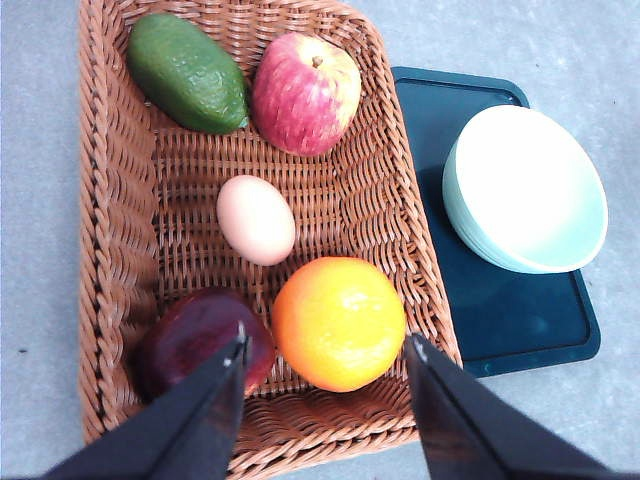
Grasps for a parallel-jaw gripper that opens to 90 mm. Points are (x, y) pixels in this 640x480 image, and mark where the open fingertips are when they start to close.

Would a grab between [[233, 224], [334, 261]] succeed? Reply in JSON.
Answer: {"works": false, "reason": "finger_hits_object"}

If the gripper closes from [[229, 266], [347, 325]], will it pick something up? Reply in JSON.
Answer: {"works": false, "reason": "slips"}

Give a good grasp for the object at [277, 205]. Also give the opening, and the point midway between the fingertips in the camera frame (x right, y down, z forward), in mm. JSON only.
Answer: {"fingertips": [[196, 264], [296, 196]], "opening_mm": 83, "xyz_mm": [-54, -7, 296]}

